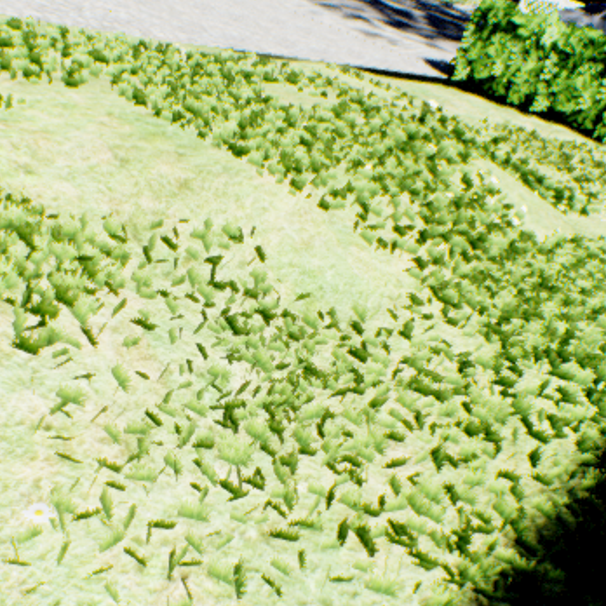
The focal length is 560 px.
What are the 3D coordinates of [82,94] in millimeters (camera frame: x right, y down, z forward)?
(-1574, -1462, 3930)

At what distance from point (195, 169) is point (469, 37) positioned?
1331 cm

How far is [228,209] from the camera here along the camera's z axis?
3442 mm

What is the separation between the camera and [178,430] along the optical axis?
7.18 ft

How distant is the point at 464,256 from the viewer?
4.32 metres

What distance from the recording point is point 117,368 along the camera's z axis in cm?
216

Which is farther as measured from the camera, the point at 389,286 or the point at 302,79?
the point at 302,79

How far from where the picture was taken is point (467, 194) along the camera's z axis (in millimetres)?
5138

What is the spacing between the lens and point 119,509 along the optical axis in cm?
186

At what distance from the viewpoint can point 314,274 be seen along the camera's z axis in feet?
11.2

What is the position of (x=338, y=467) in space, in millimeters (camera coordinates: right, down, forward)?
(144, 711, 2373)

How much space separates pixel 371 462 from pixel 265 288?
1.06m

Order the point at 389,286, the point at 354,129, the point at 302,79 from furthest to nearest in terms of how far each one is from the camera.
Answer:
the point at 302,79, the point at 354,129, the point at 389,286

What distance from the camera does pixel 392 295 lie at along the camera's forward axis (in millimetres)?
3606

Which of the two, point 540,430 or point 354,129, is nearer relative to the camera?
point 540,430

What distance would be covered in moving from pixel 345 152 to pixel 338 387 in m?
2.36

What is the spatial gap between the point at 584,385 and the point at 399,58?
14.4 meters

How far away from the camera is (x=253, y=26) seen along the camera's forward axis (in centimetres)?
1257

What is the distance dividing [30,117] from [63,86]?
2.21ft

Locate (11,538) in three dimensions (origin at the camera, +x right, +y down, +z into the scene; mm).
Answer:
(-953, 773, 1635)

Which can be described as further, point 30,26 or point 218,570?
point 30,26

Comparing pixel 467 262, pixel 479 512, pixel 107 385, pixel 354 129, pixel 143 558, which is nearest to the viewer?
pixel 143 558

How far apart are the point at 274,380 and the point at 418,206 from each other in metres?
2.34
